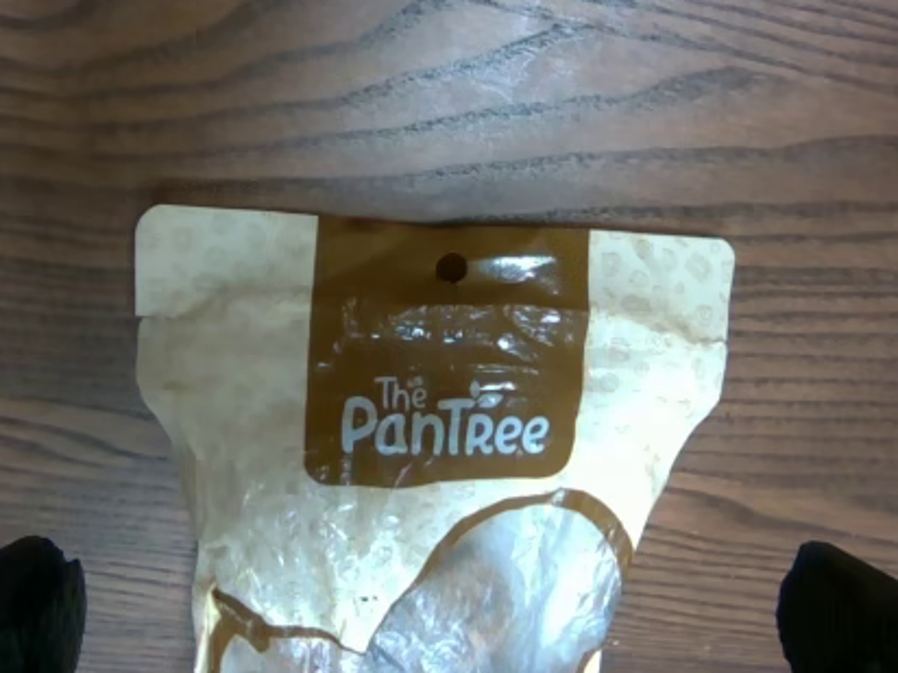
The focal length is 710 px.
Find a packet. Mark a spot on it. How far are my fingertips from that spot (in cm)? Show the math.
Where the fingertips would meet: at (401, 580), depth ≈ 9.5 cm
Packet: at (432, 390), depth ≈ 17.3 cm
Ahead = object depth − fingertip depth = 17.3 − 9.5 = 7.8 cm
Right of the fingertips ≈ 0.7 cm
Down from the fingertips ≈ -1.9 cm
Straight-line distance = √(ahead² + right² + down²) = √(7.8² + 0.7² + (-1.9)²) = 8.1 cm
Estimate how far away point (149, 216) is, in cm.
17.2
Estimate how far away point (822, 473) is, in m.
0.230
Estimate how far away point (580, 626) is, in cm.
21.4
